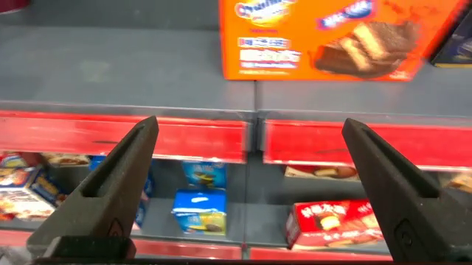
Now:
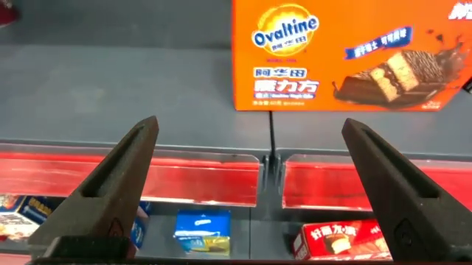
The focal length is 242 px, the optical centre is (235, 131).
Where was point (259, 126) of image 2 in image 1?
[246, 93]
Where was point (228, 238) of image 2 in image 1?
[223, 214]
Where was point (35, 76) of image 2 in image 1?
[46, 53]
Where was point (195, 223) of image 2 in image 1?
[193, 200]
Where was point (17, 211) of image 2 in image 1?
[25, 187]
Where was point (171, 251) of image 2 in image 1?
[170, 231]
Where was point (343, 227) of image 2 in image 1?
[332, 206]
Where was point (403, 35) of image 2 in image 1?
[364, 6]
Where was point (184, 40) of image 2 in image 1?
[181, 23]
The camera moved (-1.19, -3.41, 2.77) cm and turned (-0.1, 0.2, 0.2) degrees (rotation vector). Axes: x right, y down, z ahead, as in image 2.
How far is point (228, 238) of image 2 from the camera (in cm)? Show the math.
Same point in image 1: (223, 214)
Lens distortion: small
Corrected for the turn = (223, 214) rotated by (0.1, -0.2, -0.2) degrees = (222, 214)
Parallax in y = 214 − 238 = -24 px
Pixels from centre = 214 − 131 = 83 px
Depth = (focal length × move down − pixels from centre × move ahead) ÷ parallax = (242 × (-3.41) − 83 × 2.77) ÷ (-24) = (-825.22 − 229.91) ÷ (-24) = -1055.13 ÷ (-24) = 44.0 cm
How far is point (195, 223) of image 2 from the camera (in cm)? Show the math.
Same point in image 1: (193, 200)
Lens distortion: small
Corrected for the turn = (193, 200) rotated by (0.1, -0.2, -0.2) degrees = (192, 200)
Parallax in y = 200 − 223 = -23 px
Pixels from centre = 200 − 131 = 69 px
Depth = (focal length × move down − pixels from centre × move ahead) ÷ parallax = (242 × (-3.41) − 69 × 2.77) ÷ (-23) = (-825.22 − 191.13) ÷ (-23) = -1016.35 ÷ (-23) = 44.2 cm
